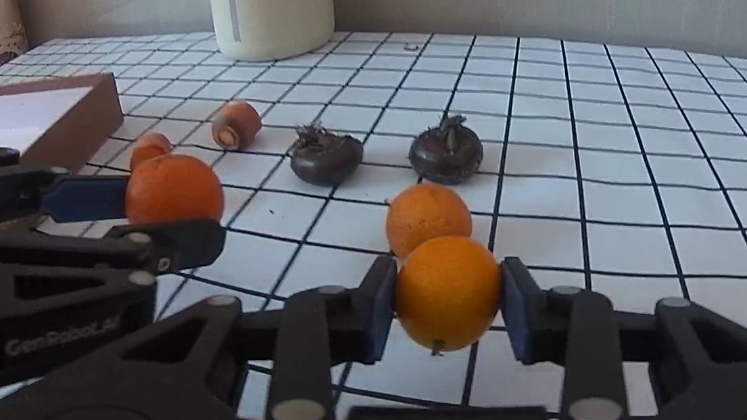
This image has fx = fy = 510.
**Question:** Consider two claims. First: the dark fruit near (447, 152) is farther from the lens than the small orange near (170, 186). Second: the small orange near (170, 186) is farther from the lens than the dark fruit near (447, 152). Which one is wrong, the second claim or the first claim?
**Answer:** The second claim.

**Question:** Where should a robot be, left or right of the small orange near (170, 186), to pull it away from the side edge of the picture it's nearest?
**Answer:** Right.

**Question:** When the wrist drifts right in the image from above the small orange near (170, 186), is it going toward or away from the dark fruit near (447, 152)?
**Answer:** Toward.

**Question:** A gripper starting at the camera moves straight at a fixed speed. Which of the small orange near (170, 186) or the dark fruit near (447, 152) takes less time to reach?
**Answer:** The small orange.

